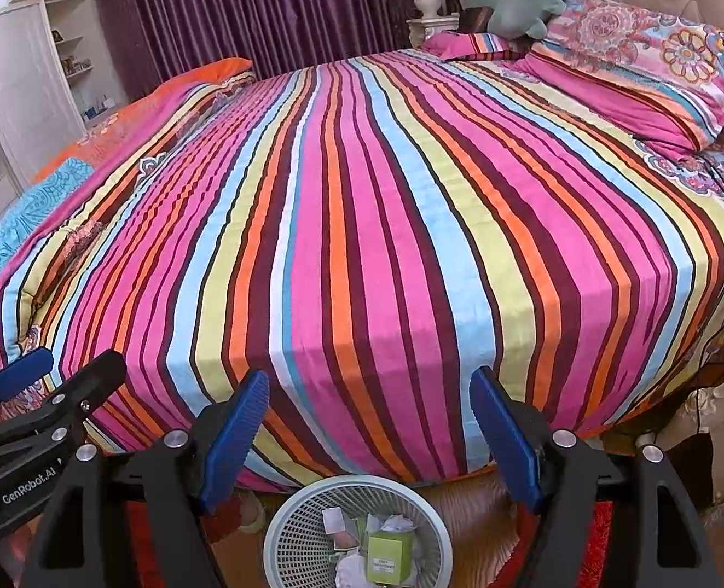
**Please report the distance between the lens and the surface at (141, 86). (in centimeters)**
Approx. 221.8 cm.

**Please report the distance between the lens and the green box @ (391, 558). (in centimeters)**
Approx. 38.0 cm.

**Please report the distance between the lens and the bed @ (393, 225). (in centimeters)**
Approx. 32.9 cm.

**Please report the distance between the lens and the surface at (517, 175). (in centimeters)**
Approx. 35.3 cm.

**Please report the distance between the lens and the surface at (390, 196). (in centimeters)**
Approx. 36.8 cm.

**Please report the distance between the lens and the surface at (103, 393). (in centimeters)**
Approx. 10.6 cm.

**Estimate the distance between the camera and the surface at (134, 65). (in centimeters)**
Approx. 204.8 cm.

